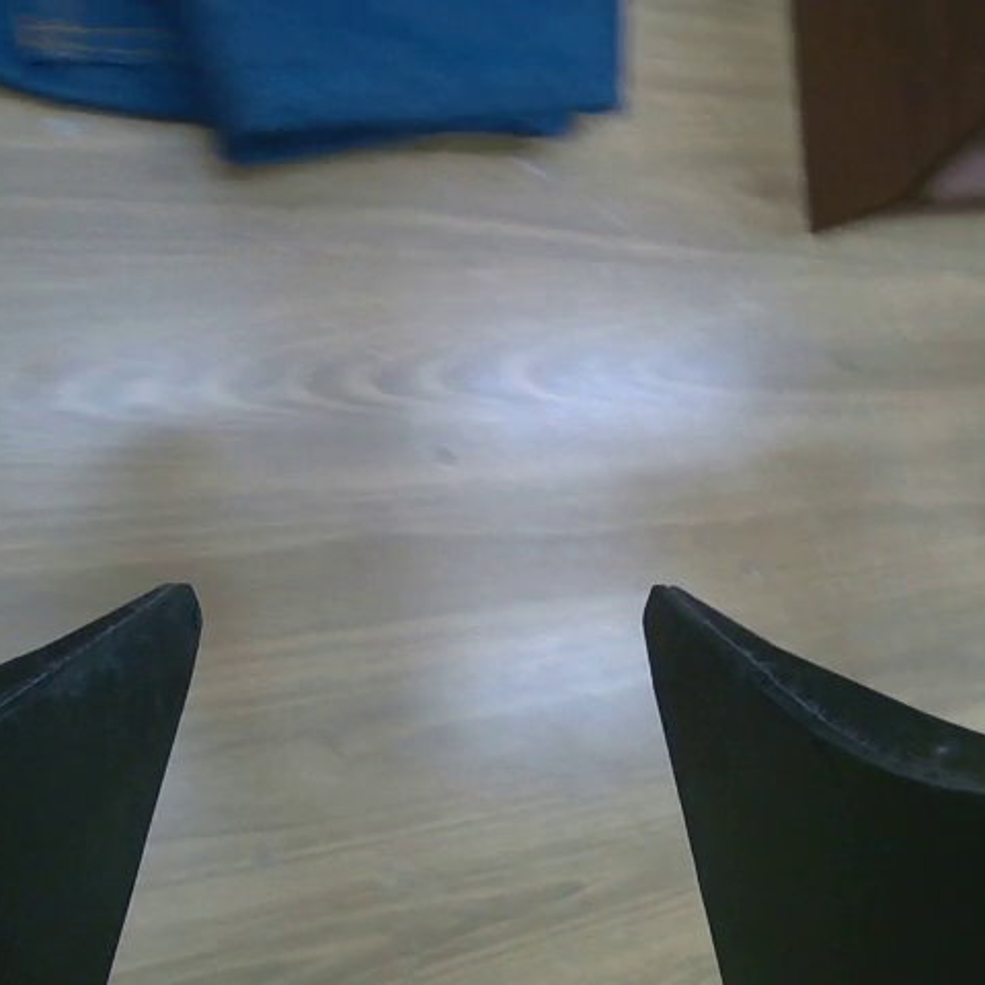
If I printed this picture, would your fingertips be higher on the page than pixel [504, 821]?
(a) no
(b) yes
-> (b)
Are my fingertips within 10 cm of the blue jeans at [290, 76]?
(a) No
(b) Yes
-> (a)
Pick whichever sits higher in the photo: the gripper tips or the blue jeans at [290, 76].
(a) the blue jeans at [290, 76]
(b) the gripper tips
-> (a)
